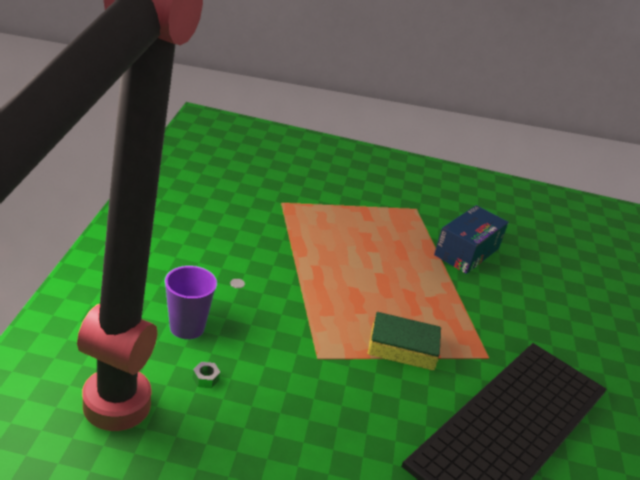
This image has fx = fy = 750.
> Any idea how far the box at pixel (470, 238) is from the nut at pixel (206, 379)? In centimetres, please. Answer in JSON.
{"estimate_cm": 56}
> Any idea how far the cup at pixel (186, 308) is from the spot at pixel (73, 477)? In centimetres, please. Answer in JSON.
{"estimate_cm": 27}
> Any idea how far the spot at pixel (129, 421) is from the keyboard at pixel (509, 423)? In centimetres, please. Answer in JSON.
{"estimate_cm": 51}
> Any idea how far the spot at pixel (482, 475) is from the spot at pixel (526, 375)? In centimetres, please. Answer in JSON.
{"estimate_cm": 22}
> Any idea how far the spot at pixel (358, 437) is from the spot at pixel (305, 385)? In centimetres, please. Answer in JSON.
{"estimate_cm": 11}
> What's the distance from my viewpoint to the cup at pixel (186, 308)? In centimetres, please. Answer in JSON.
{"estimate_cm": 106}
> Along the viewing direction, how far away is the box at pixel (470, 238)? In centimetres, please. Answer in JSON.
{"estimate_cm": 134}
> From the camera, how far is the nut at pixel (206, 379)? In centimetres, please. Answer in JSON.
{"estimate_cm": 103}
